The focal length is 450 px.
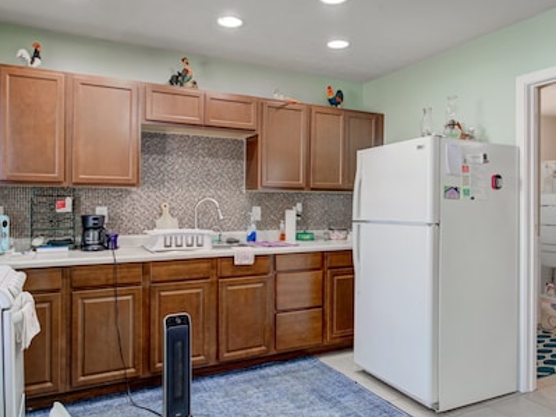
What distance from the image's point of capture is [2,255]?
2844 mm

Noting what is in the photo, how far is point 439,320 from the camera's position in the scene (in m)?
2.64

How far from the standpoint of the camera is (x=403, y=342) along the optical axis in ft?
9.31

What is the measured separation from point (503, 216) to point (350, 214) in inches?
69.4

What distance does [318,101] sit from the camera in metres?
4.29

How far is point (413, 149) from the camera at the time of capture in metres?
2.76

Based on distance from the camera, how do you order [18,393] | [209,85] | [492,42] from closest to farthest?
[18,393] < [492,42] < [209,85]

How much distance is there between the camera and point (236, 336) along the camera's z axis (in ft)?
10.9

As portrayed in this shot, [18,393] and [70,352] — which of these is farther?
[70,352]

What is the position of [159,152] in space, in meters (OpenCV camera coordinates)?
(-0.94, -0.44, 3.63)

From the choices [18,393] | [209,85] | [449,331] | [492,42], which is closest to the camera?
[18,393]

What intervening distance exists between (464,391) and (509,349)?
1.46 ft

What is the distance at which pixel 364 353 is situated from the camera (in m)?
3.24

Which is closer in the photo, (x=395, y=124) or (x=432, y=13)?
(x=432, y=13)

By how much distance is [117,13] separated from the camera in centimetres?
292

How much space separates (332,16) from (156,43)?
1.39m

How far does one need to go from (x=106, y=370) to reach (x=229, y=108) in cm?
204

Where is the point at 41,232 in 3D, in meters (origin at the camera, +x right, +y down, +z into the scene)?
(-1.67, 0.17, 3.25)

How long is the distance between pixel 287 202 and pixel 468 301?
1894mm

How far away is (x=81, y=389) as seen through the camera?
2.86 m

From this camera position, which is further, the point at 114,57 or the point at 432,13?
the point at 114,57

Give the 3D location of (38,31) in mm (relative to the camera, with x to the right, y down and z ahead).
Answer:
(-1678, -1242, 3229)

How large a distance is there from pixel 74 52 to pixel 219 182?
1441 mm
